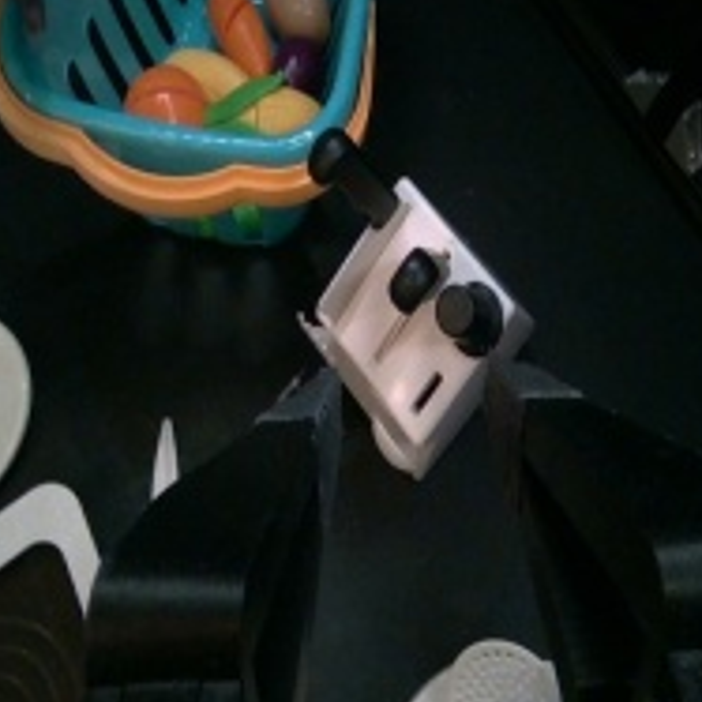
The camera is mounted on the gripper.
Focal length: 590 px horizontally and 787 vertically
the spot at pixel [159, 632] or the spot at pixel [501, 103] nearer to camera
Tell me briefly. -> Should be the spot at pixel [159, 632].
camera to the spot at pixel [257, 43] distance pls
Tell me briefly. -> Depth: 41.4 cm.
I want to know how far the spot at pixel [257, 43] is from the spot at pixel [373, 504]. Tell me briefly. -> About 25.2 cm, straight-line.
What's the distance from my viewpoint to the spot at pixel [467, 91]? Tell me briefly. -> 46.4 cm.
